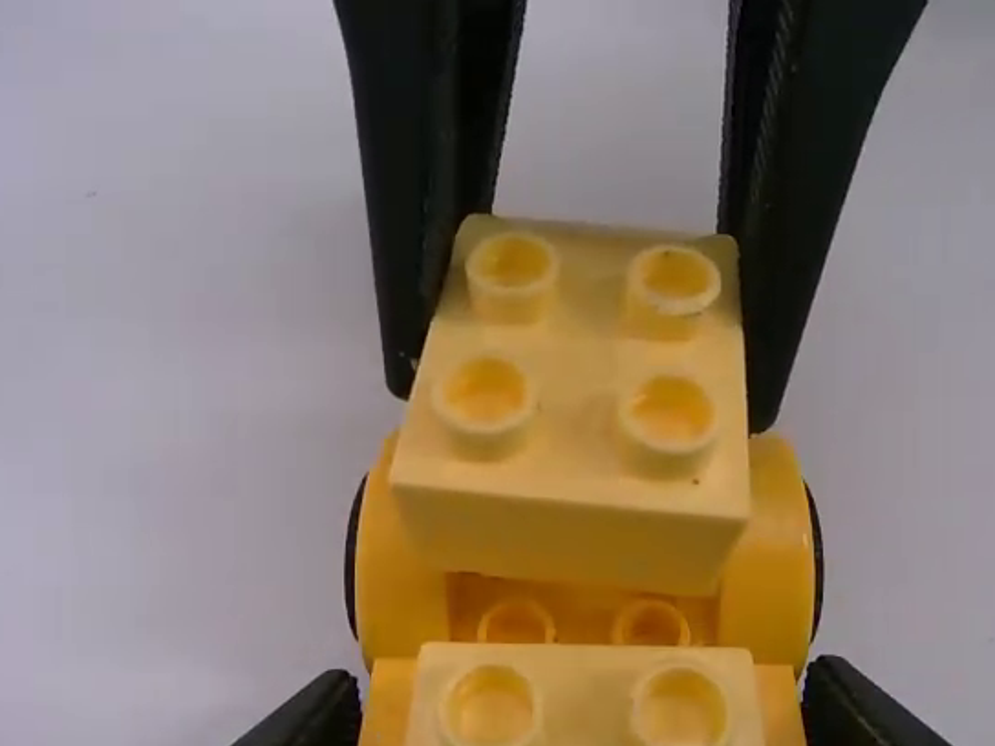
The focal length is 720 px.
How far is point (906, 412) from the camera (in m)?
0.14
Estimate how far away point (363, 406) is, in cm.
14.0
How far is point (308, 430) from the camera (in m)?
0.14
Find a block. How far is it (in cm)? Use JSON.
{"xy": [573, 437], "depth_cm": 6.9}
